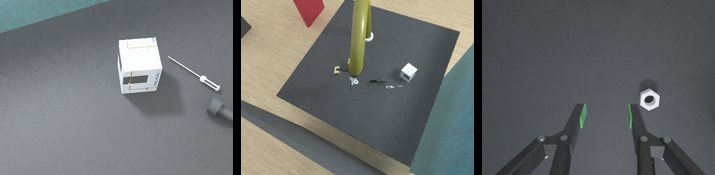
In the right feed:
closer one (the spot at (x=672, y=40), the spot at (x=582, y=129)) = The spot at (x=672, y=40).
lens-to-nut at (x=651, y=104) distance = 22.6 cm.
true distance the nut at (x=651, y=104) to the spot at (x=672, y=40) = 9.5 cm.
